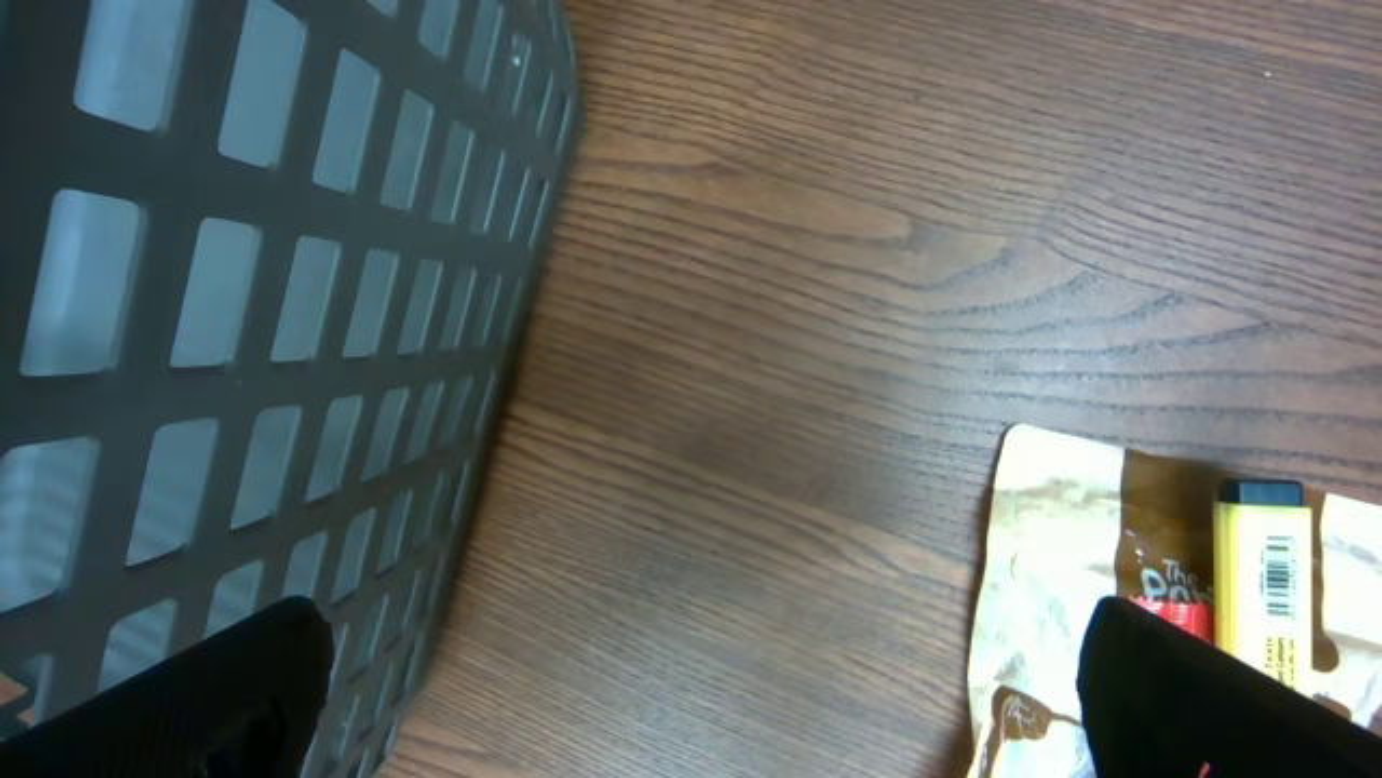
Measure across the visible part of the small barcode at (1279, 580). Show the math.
True size ≈ 2.5 cm
Edges: (1279, 537), (1279, 614)
Size in the image = 614 - 537 = 77 px
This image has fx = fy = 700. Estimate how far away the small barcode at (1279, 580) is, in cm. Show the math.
Distance = focal length * true size / size in the image = 700 * 2.5 / 77 = 22.7 cm
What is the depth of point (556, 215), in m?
0.294
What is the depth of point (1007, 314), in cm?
27.0
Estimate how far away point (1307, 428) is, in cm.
25.4
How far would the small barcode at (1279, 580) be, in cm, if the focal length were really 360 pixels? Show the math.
Distance = focal length * true size / size in the image = 360 * 2.5 / 77 = 11.7 cm
